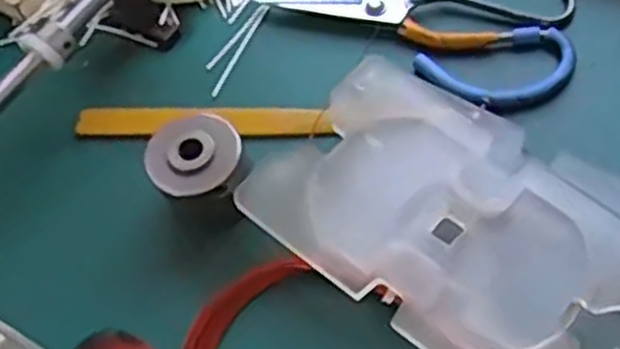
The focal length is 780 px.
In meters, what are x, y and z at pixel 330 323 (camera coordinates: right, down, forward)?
(0.011, 0.075, 0.395)

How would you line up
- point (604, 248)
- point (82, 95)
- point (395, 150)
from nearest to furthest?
point (604, 248)
point (395, 150)
point (82, 95)

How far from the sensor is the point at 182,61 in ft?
1.648

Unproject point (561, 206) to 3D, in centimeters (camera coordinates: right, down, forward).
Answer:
(12.7, 1.5, 38.1)

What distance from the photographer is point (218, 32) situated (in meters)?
0.508

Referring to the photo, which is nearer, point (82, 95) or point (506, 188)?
point (506, 188)

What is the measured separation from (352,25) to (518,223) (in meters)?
0.166

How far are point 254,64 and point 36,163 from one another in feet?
0.441

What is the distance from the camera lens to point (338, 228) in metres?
0.401

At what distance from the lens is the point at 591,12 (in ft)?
1.522

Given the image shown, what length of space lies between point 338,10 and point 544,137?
149mm

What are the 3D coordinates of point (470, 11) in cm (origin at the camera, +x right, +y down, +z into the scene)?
(10.0, -10.1, 48.4)

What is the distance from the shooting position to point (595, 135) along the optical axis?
0.418 m

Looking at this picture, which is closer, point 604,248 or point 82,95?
point 604,248

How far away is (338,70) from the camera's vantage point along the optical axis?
1.534 feet

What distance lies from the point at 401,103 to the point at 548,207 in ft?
0.325

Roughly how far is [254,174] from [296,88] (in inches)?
2.84

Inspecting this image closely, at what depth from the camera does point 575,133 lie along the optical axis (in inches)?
16.67

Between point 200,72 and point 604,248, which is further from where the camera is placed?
point 200,72

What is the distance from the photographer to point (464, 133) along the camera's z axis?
0.412m

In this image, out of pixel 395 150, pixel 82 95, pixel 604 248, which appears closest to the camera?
pixel 604 248

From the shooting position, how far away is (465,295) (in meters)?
0.376

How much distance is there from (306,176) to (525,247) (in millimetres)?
120
